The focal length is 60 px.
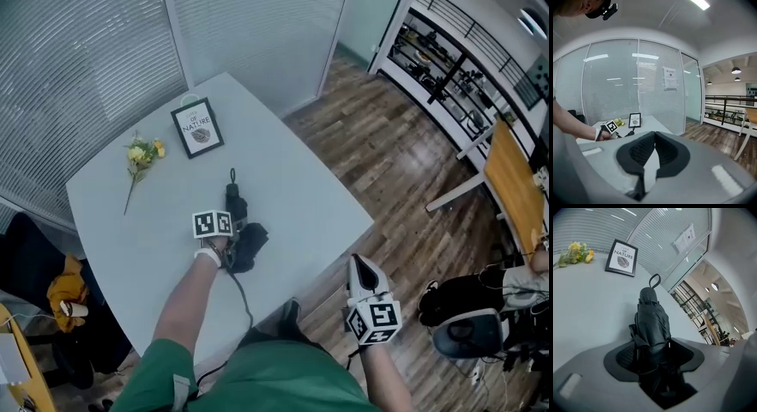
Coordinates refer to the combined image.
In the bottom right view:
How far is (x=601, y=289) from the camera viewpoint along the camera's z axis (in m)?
0.15

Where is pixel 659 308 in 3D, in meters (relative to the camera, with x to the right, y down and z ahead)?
(0.009, -0.003, 0.112)

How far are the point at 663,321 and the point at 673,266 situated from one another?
144.7 centimetres

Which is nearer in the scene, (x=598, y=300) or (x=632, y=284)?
(x=598, y=300)

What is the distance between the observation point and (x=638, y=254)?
1.745 feet

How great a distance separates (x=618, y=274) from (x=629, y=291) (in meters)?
0.13

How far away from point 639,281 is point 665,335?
336 mm

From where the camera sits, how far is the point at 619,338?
0.12m

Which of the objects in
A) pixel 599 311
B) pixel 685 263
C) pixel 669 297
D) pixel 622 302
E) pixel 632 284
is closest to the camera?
pixel 599 311

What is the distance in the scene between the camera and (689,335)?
31.2 centimetres

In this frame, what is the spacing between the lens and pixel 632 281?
11.49 inches

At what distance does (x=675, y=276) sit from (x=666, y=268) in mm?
740

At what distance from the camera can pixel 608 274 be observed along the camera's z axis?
0.686ft

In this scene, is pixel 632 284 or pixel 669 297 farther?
pixel 669 297

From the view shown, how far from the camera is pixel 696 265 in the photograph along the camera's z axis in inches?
63.45

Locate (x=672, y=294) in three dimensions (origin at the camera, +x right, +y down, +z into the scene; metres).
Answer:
(0.869, -0.789, 2.901)

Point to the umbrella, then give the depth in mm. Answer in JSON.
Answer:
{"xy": [651, 317], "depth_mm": 98}

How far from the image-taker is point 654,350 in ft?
0.26
